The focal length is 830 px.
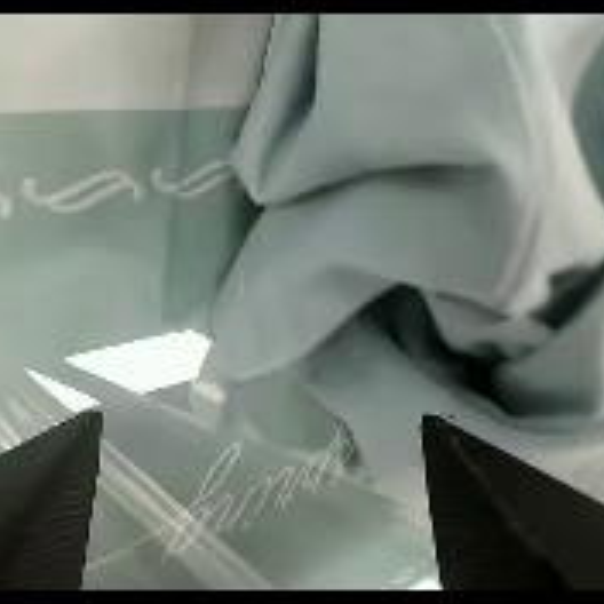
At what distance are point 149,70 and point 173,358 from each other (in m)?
0.082

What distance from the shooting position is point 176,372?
0.782 ft

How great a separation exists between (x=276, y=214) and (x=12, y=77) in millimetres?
85

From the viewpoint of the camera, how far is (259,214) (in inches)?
9.48

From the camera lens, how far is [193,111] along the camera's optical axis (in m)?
0.210

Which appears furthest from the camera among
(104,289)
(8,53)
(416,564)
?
(416,564)

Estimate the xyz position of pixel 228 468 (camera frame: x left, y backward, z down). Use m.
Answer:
(0.025, -0.274, 0.056)

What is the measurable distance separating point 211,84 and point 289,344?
81 millimetres

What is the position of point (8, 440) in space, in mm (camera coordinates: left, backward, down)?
(73, -203, 35)

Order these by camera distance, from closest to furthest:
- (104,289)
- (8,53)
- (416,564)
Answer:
(8,53)
(104,289)
(416,564)

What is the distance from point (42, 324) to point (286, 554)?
0.167m

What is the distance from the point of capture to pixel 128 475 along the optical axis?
23.9cm

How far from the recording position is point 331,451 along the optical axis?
318 millimetres

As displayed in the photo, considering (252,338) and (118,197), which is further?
(252,338)

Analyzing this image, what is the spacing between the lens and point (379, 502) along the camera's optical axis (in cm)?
36.5

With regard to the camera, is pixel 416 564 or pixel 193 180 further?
pixel 416 564

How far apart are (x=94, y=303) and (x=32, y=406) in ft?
0.099

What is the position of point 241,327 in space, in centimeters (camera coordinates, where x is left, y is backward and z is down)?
(1.8, -24.6, 0.8)

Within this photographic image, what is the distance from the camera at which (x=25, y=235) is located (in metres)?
0.186

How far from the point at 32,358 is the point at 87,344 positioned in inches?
0.62

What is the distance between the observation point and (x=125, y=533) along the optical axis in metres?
0.248

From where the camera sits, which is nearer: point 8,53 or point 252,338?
point 8,53

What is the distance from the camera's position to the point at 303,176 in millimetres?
222
